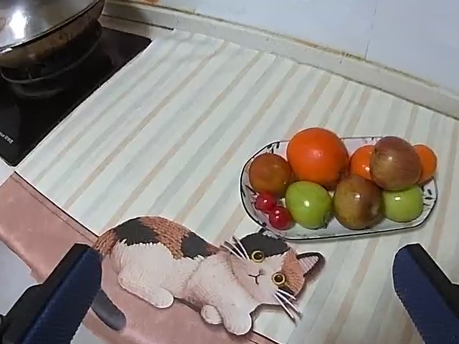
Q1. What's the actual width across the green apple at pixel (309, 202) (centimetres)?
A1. 5.8 cm.

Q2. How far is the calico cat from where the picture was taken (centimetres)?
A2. 42.0 cm.

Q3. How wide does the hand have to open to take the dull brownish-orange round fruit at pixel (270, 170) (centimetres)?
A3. 5.6 cm.

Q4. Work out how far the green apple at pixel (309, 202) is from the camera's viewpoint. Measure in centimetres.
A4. 41.5 cm.

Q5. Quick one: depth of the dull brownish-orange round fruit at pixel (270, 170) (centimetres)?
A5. 43.9 cm.

